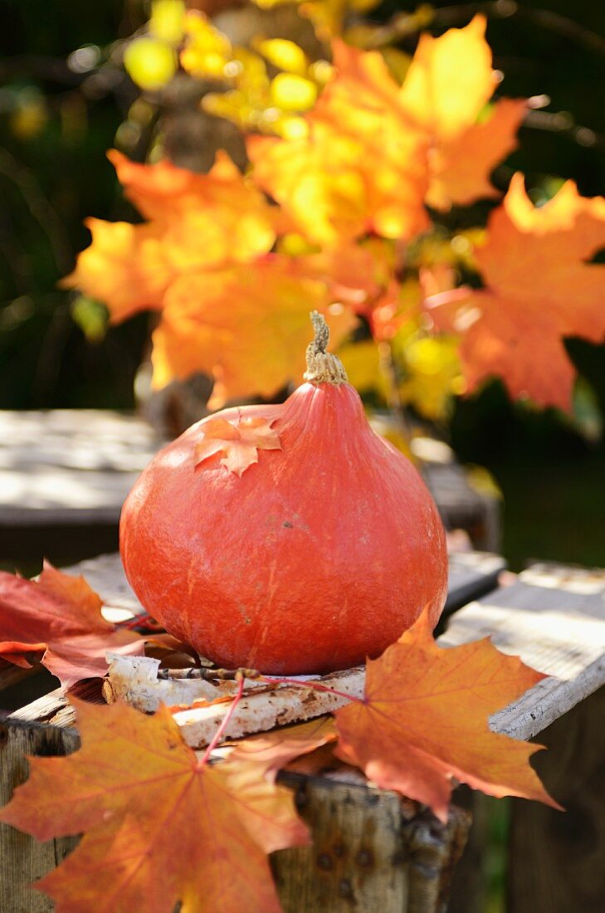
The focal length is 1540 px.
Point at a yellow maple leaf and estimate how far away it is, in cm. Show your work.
Location: (241, 327)
Endpoints: (153, 353), (348, 310)
Size in the image = √((348 − 153)² + (353 − 310)²) = 200 px
Physical size ≈ 13.7 cm
Depth = focal length × physical size / size in the image = 1540 × 13.7 / 200 = 105.5 cm
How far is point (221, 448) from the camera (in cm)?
76.2
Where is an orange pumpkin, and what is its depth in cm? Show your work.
Location: (285, 533)
Endpoints: (120, 539), (441, 528)
Size in the image = √((441 − 120)² + (539 − 528)²) = 321 px
Physical size ≈ 15.8 cm
Depth = focal length × physical size / size in the image = 1540 × 15.8 / 321 = 75.8 cm
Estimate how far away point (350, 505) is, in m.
0.753
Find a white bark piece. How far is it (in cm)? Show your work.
Location: (246, 712)
Endpoints: (111, 692), (361, 695)
Size in the image = √((361 − 111)² + (695 − 692)²) = 250 px
Physical size ≈ 12.0 cm
Depth = focal length × physical size / size in the image = 1540 × 12.0 / 250 = 73.9 cm
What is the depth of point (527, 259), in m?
1.017
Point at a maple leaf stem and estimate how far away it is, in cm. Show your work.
Location: (313, 686)
Endpoints: (261, 676), (364, 701)
Size in the image = √((364 − 261)² + (701 − 676)²) = 106 px
Physical size ≈ 5.0 cm
Depth = focal length × physical size / size in the image = 1540 × 5.0 / 106 = 72.6 cm
